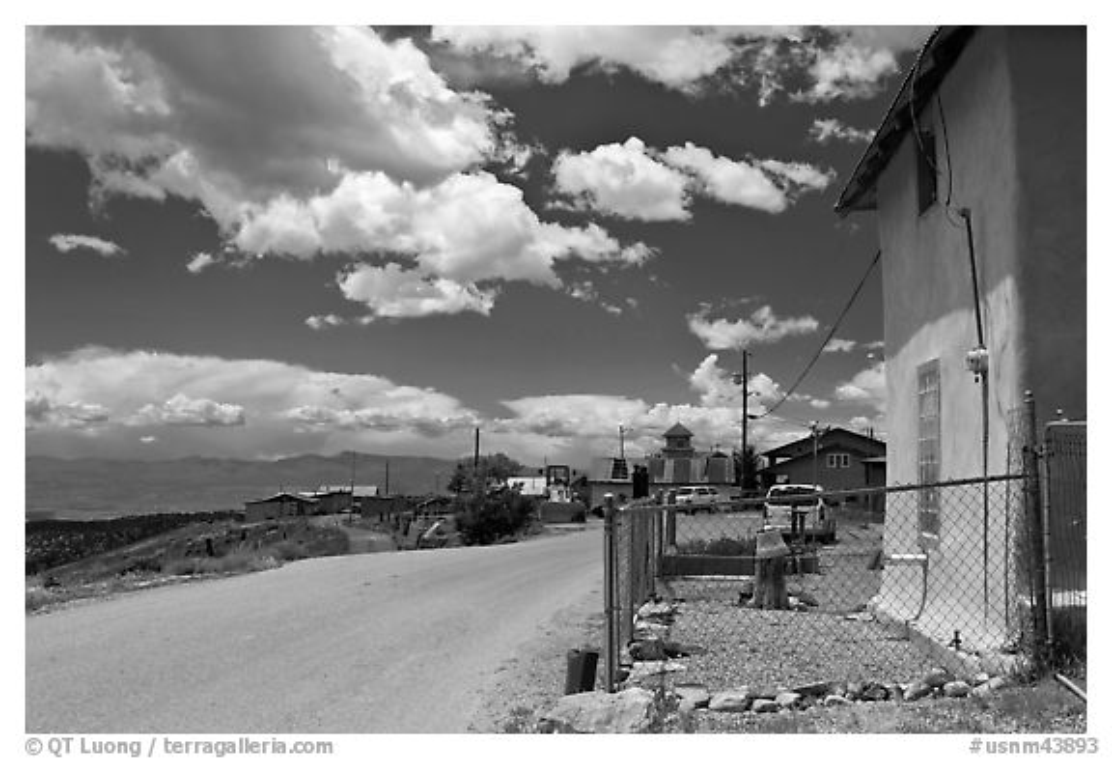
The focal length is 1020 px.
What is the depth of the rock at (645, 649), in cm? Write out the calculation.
Edges: (628, 650), (666, 649)
Physical size ~ 32.9 cm
Size in the image = sqrt((666 - 628)**2 + (650 - 649)**2) = 38 px
Depth = focal length * physical size / size in the image = 1020 * 32.9 / 38 = 883.1 cm
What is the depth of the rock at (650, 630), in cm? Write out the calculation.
Edges: (634, 629), (670, 630)
Physical size ~ 36.0 cm
Size in the image = sqrt((670 - 634)**2 + (630 - 629)**2) = 36 px
Depth = focal length * physical size / size in the image = 1020 * 36.0 / 36 = 1020.0 cm
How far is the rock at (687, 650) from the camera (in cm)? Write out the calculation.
Edges: (662, 648), (706, 651)
Physical size ~ 41.1 cm
Size in the image = sqrt((706 - 662)**2 + (651 - 648)**2) = 44 px
Depth = focal length * physical size / size in the image = 1020 * 41.1 / 44 = 952.8 cm
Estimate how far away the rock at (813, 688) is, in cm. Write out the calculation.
Edges: (792, 689), (833, 689)
Physical size ~ 27.7 cm
Size in the image = 833 - 792 = 41 px
Depth = focal length * physical size / size in the image = 1020 * 27.7 / 41 = 689.1 cm
